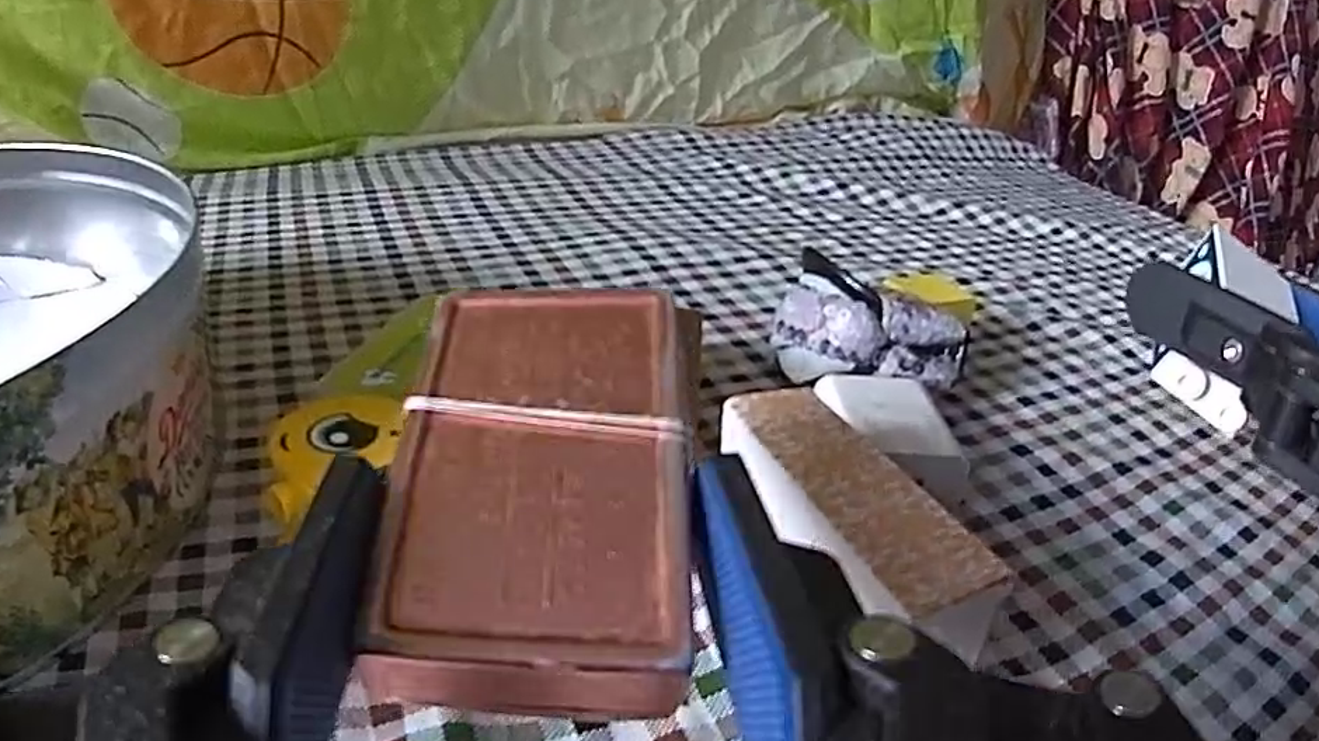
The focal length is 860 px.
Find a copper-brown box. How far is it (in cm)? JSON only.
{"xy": [532, 557], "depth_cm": 10.6}
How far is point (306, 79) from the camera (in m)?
0.511
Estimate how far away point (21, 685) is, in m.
0.149
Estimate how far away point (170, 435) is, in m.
0.196
